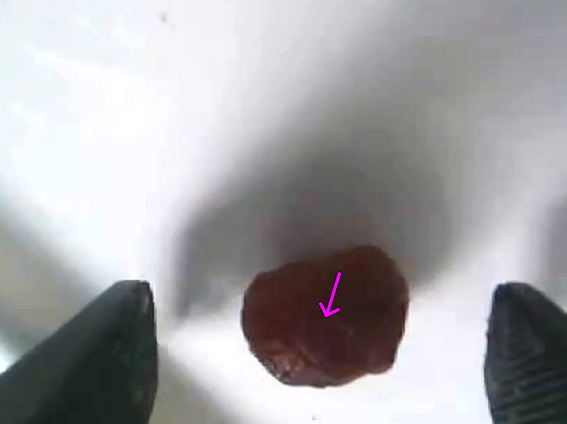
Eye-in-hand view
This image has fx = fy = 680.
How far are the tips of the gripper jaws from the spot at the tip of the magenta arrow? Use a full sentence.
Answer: Right now, the spot at the tip of the magenta arrow is 0.011 meters from the gripper tips.
